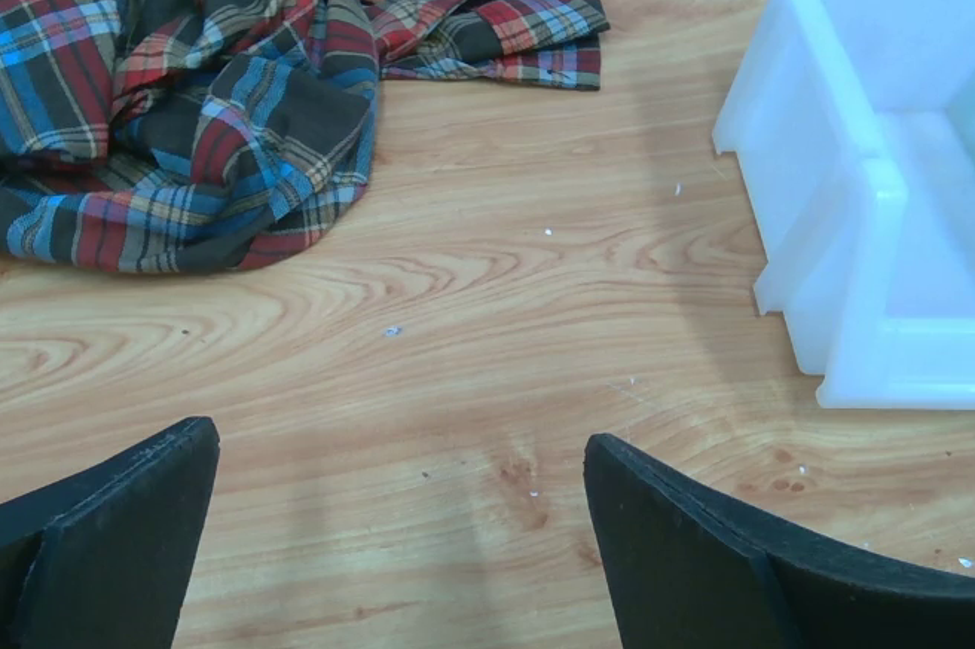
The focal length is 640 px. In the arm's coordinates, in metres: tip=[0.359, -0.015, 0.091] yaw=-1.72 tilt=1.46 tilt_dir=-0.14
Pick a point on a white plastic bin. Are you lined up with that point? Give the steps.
White plastic bin: at (871, 121)
Going straight down, the gripper lands at: (424, 547)
Offset right in the picture ≈ 0.142 m
Offset up in the picture ≈ 0.102 m
Picture right, in the arm's axes = (cos(yaw), sin(yaw)) = (cos(-1.72), sin(-1.72)) = (-0.149, -0.989)
Picture up, in the arm's axes = (-sin(yaw), cos(yaw)) = (0.989, -0.149)
Move = offset right × picture right + offset up × picture up = 0.142 × (-0.149, -0.989) + 0.102 × (0.989, -0.149) = (0.080, -0.156) m
Goal = tip + move = (0.359, -0.015) + (0.080, -0.156) = (0.439, -0.171) m
Length of the move = √(0.080² + (-0.156)²) = 0.175 m
Lined up (within 0.02 m)? 0.175 ≥ 0.02, so no
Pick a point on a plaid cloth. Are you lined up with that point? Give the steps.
Plaid cloth: at (131, 135)
Going straight down, the gripper lands at: (424, 547)
Offset right in the picture ≈ -0.138 m
Offset up in the picture ≈ 0.189 m
Picture right, in the arm's axes = (cos(yaw), sin(yaw)) = (cos(-1.72), sin(-1.72)) = (-0.149, -0.989)
Picture up, in the arm's axes = (-sin(yaw), cos(yaw)) = (0.989, -0.149)
Move = offset right × picture right + offset up × picture up = -0.138 × (-0.149, -0.989) + 0.189 × (0.989, -0.149) = (0.207, 0.108) m
Goal = tip + move = (0.359, -0.015) + (0.207, 0.108) = (0.566, 0.093) m
Length of the move = √(0.207² + 0.108²) = 0.233 m
Lined up (within 0.02 m)? 0.233 ≥ 0.02, so no
